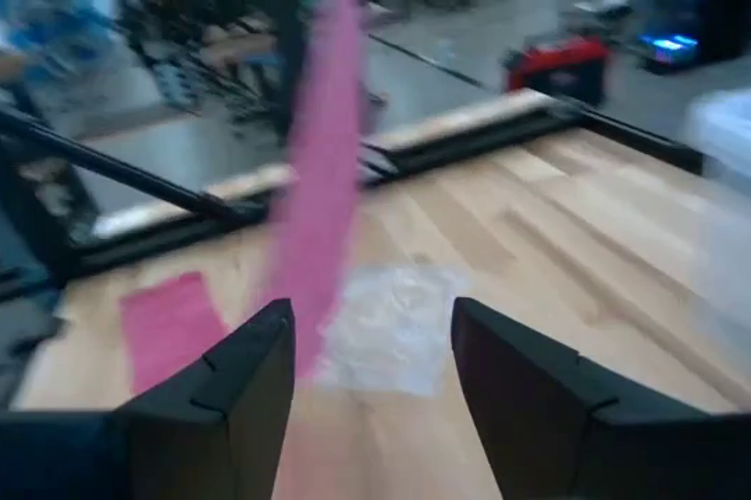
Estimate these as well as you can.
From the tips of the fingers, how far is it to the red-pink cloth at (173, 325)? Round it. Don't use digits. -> Forty centimetres
